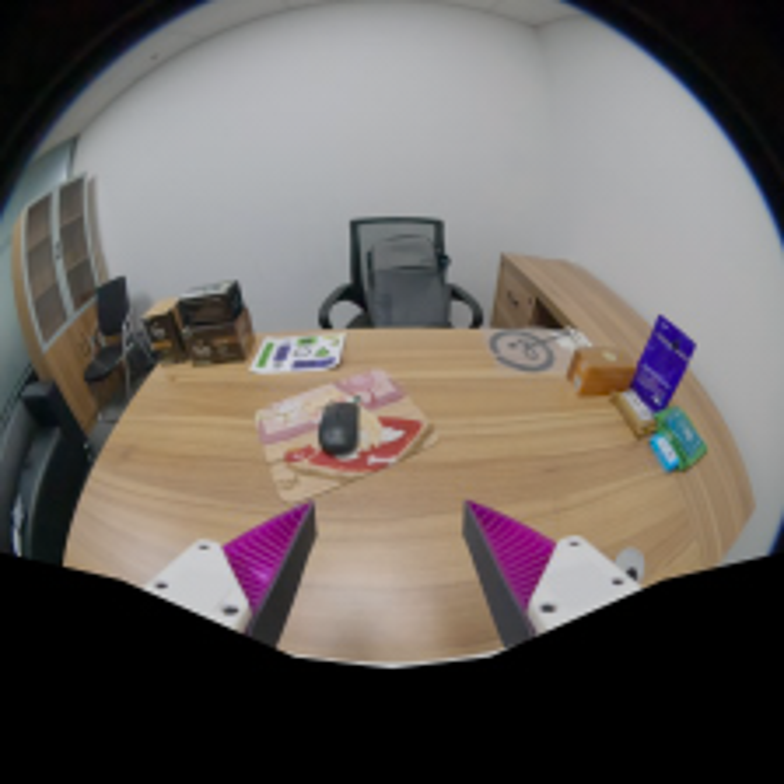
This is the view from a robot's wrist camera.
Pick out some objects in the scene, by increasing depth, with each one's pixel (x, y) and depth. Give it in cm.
brown cardboard box: [638, 418]; 44.5 cm
black computer mouse: [341, 421]; 45.7 cm
brown cardboard box: [593, 369]; 49.8 cm
black box: [222, 302]; 53.5 cm
brown cardboard box: [162, 327]; 55.3 cm
brown cardboard box: [218, 341]; 58.2 cm
white paper sheet: [278, 355]; 64.3 cm
wooden cabinet: [519, 302]; 118.2 cm
black office chair: [386, 253]; 118.3 cm
black backpack: [407, 274]; 118.6 cm

